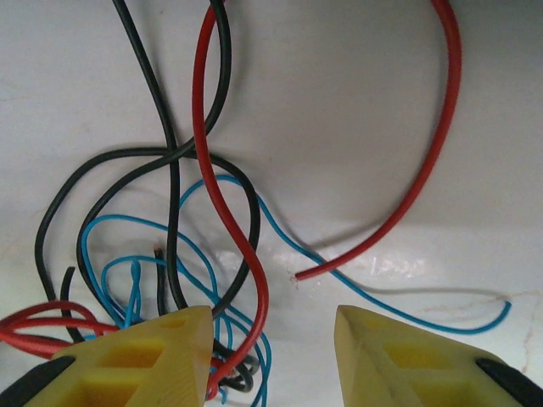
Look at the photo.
Roughly how far is the surface at (x=16, y=191) from the surface at (x=38, y=109) in the actual scene in cm?
4.2
Depth estimate for the surface at (x=26, y=139), please. Use cm.
13.3
Which of the two, the surface at (x=51, y=280) or the surface at (x=148, y=142), is further from the camera?
surface at (x=51, y=280)
How far back from the lens is the surface at (x=16, y=191) in cm?
14.5
Tell me which of the surface at (x=87, y=166) and the surface at (x=100, y=351) sits nearer to the lens.
surface at (x=100, y=351)
what is distance of the surface at (x=38, y=109) to the camera
Use cm.
12.7
Let me check the distance from the surface at (x=51, y=280) to the surface at (x=26, y=139). Use cm.
7.1
